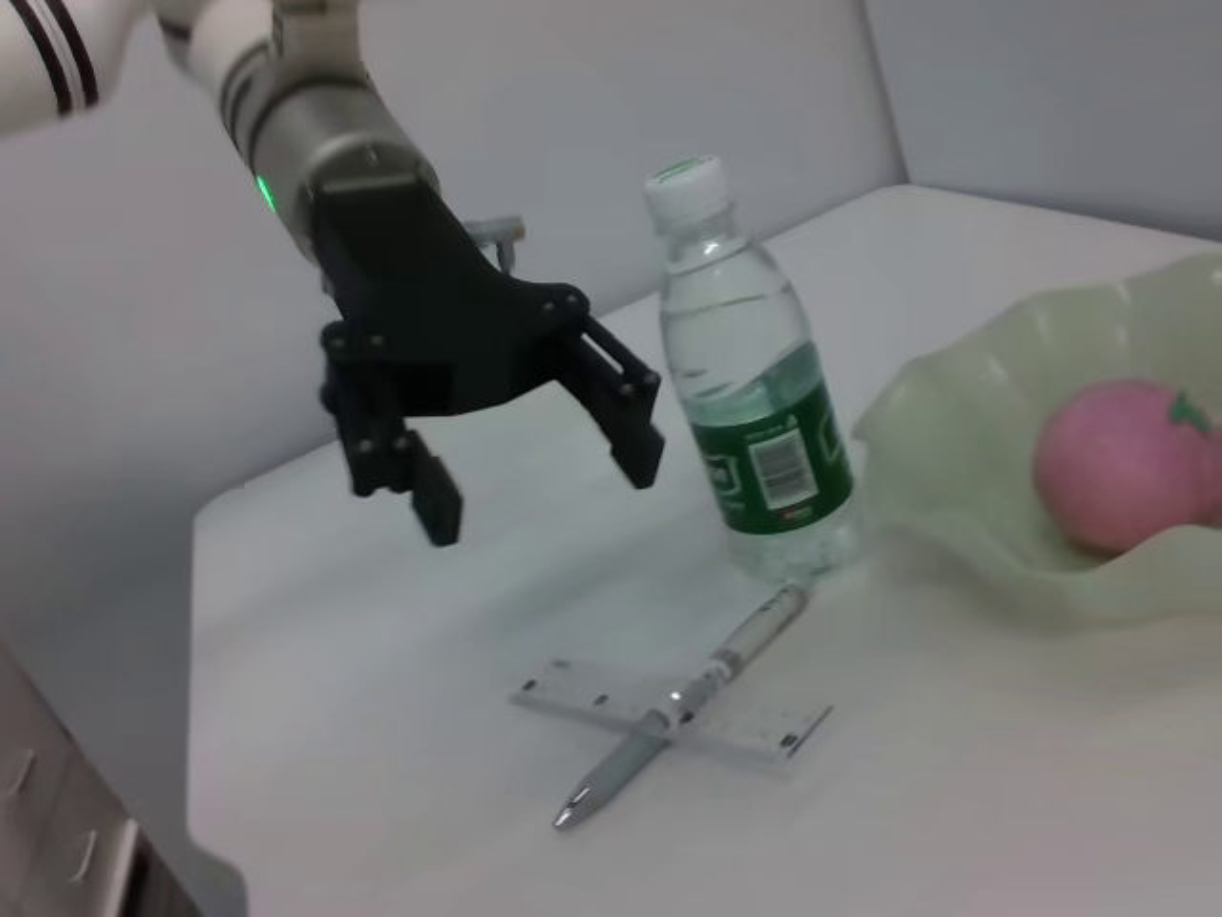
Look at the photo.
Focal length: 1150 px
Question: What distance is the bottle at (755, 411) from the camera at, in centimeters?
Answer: 45.0 cm.

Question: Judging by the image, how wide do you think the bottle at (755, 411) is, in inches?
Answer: 2.3 in.

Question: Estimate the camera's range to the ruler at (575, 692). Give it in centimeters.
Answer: 47.1 cm.

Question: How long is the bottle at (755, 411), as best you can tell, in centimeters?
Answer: 18.1 cm.

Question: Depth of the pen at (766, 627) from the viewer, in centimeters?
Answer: 45.8 cm.

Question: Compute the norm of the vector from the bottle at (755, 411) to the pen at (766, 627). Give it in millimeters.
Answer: 86 mm.

